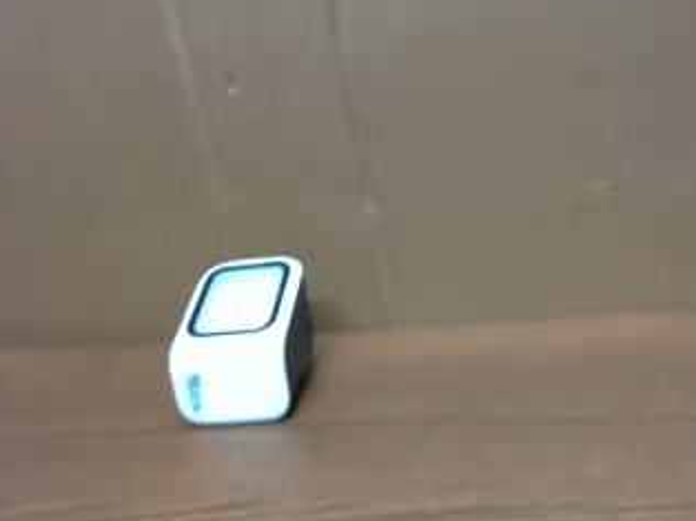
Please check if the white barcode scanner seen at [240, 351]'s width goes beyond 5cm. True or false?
True

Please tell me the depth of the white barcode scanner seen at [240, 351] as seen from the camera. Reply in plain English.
Along the camera's viewing axis, the white barcode scanner seen at [240, 351] is 51.7cm out.

